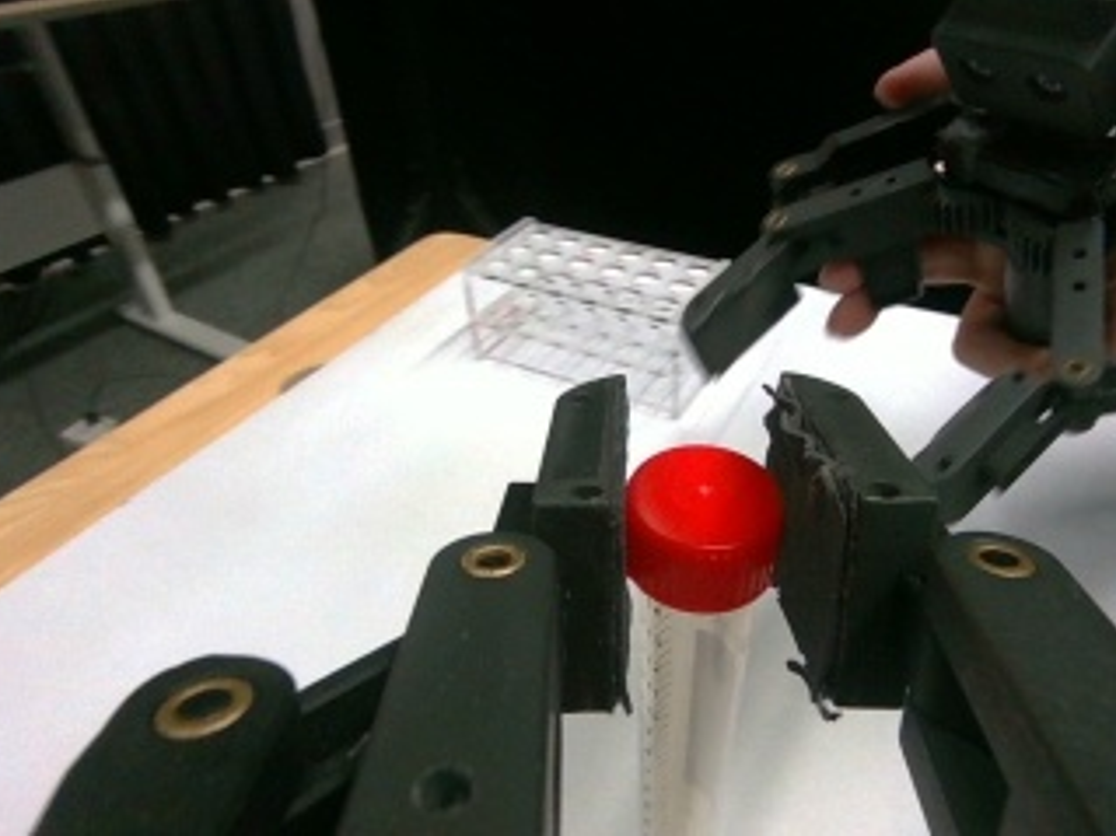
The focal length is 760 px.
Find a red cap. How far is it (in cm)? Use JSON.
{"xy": [704, 508], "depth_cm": 8.9}
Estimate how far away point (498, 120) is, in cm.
121.6
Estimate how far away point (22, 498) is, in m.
0.454
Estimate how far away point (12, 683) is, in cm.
33.3
